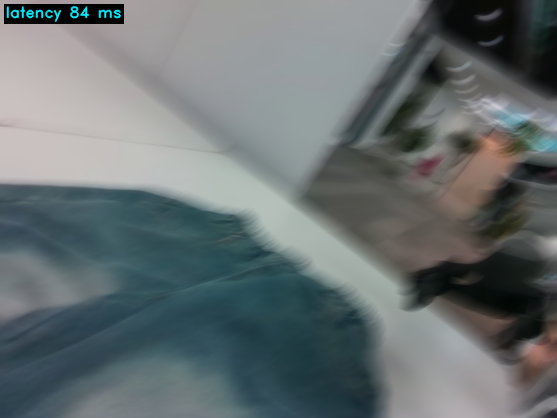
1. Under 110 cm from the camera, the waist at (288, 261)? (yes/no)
Yes.
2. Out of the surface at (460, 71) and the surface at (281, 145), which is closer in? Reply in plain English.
Looks like the surface at (281, 145).
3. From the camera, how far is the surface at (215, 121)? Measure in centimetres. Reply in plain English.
Maybe 102.3 cm.
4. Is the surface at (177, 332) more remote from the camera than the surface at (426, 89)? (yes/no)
No.
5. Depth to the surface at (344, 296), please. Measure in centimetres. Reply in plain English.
It's roughly 50.7 cm from the lens.
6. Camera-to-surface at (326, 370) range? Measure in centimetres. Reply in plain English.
44.1 cm, roughly.
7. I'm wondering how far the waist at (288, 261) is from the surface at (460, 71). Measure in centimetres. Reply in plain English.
About 578.8 cm, straight-line.
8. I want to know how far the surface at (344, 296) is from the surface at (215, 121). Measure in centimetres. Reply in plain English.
My estimate is 60.3 cm.
